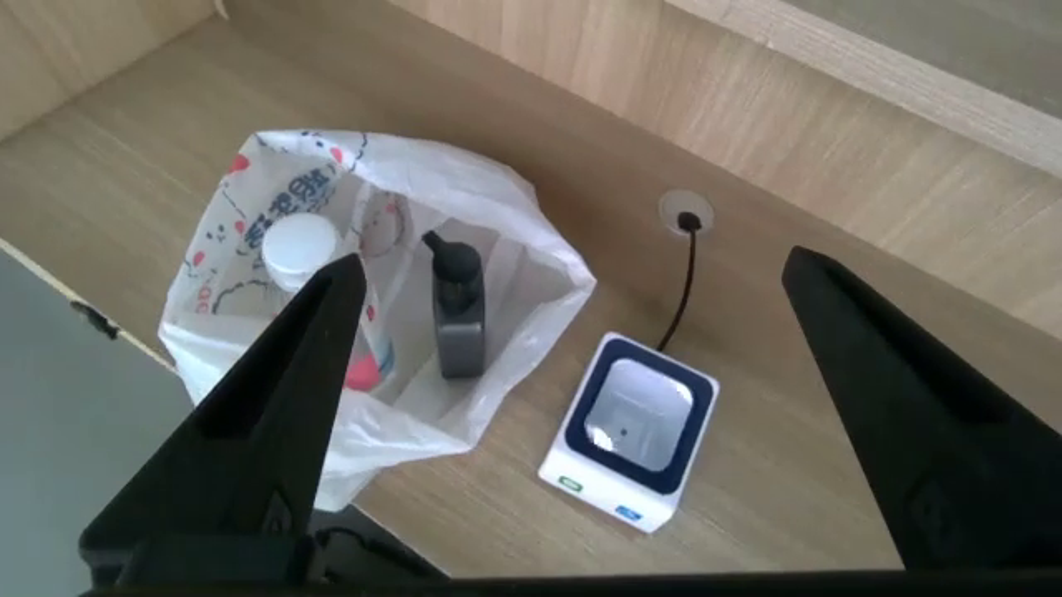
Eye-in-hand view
Q: How broad is the pump bottle?
A: 3.4 centimeters
Q: Please report the distance between the lens and the white barcode scanner.
A: 37.1 centimeters
Q: How far is the pump bottle from where the picture was taken?
A: 36.0 centimeters
Q: For this image, determine the depth of the bag.
A: 39.8 centimeters
